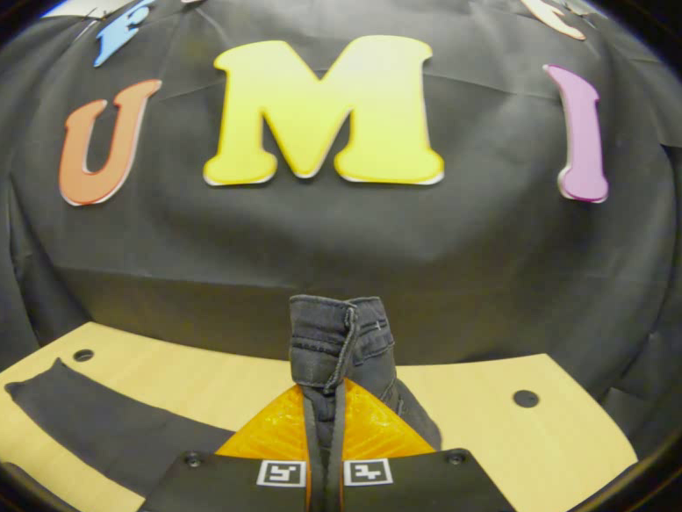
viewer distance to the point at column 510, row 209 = 46.5 centimeters
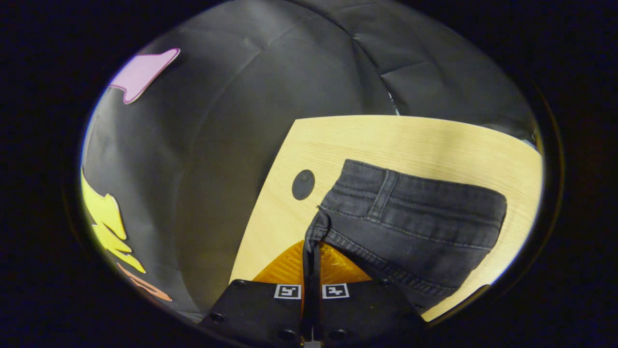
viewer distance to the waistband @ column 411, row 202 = 12.0 centimeters
